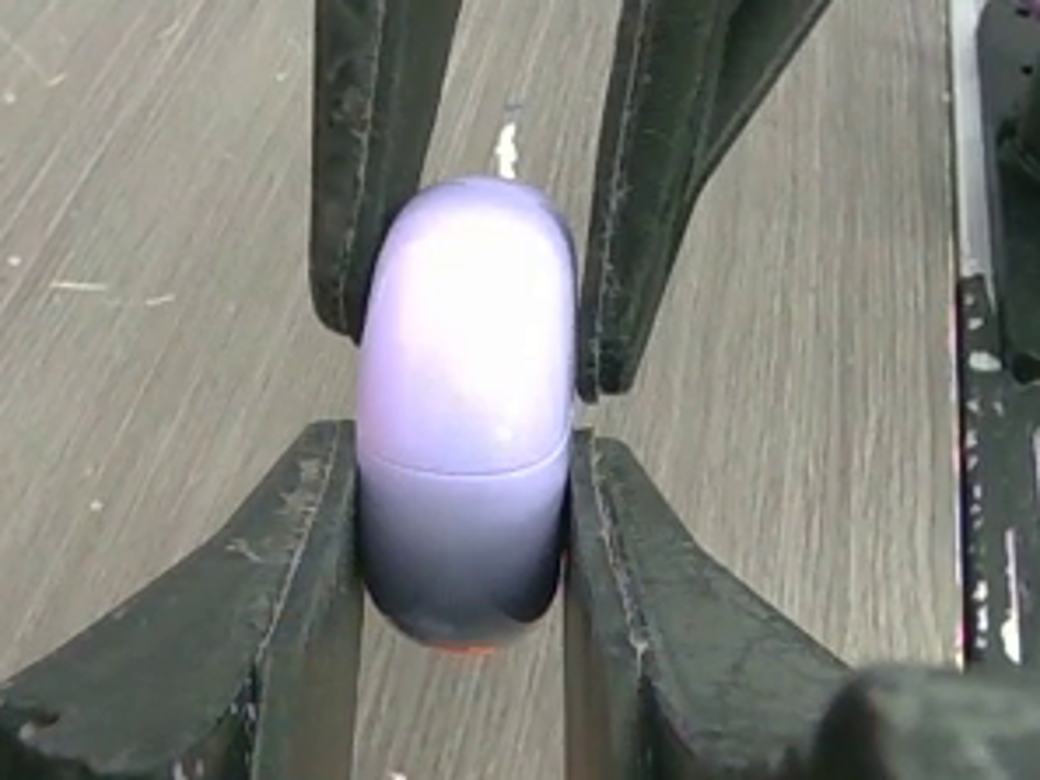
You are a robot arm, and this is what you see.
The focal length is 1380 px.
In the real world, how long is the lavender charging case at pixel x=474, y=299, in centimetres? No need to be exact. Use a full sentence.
The object referred to as the lavender charging case at pixel x=474, y=299 is roughly 4 centimetres long.
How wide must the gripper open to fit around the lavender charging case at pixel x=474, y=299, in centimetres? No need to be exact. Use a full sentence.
A grasp on the lavender charging case at pixel x=474, y=299 requires a jaw opening of about 2 centimetres.
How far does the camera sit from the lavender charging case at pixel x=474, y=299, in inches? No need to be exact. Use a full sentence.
The camera sees the lavender charging case at pixel x=474, y=299 at a depth of 5 inches.
